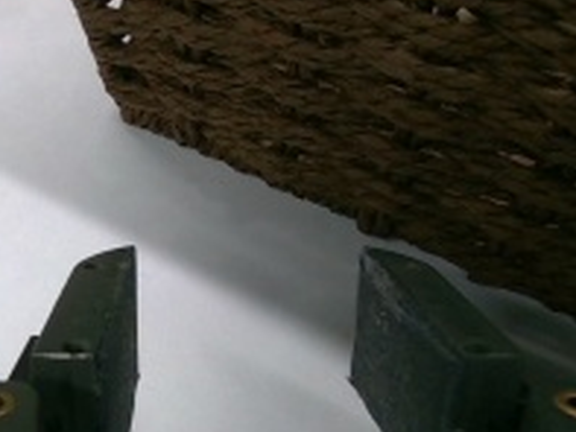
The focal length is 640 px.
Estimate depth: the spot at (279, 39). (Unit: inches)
Maybe 5.3 inches.
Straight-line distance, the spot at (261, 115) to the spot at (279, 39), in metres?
Best guess: 0.023 metres.
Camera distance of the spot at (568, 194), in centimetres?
I'd say 12.7 centimetres.
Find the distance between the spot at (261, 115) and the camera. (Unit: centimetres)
That's 15.2 centimetres.
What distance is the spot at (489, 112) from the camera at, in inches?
Maybe 4.8 inches.
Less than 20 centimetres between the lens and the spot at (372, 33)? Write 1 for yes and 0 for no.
1
